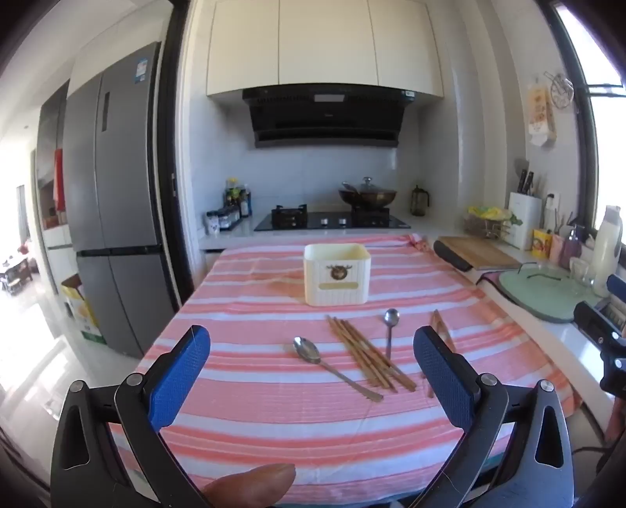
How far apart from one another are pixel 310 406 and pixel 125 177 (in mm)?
1177

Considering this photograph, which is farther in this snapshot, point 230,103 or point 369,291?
point 230,103

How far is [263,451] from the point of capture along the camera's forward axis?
236 mm

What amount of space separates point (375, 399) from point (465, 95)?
4.406ft

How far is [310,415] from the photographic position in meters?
0.299

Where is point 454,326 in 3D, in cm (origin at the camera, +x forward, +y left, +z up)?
(46.8, -32.9, -15.6)

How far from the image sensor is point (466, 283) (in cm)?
63.9

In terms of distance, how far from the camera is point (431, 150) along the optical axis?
1.209 meters

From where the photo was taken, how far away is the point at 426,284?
66.3cm

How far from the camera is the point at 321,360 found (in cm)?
41.3

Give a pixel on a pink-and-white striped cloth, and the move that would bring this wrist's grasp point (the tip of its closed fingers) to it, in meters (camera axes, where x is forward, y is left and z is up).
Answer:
[250,281], offset (0.591, 0.183, -0.037)

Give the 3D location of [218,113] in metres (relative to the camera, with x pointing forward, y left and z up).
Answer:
(1.136, 0.531, 0.838)

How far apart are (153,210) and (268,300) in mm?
719

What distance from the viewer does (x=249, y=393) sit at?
338 millimetres

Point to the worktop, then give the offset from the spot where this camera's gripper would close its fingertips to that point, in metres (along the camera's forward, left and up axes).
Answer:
(243,430), offset (0.137, 0.095, -0.207)

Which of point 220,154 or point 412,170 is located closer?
point 220,154

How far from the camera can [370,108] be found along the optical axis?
1.128 m

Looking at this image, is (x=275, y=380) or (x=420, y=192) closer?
(x=275, y=380)

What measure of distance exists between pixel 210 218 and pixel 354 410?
3.230 ft
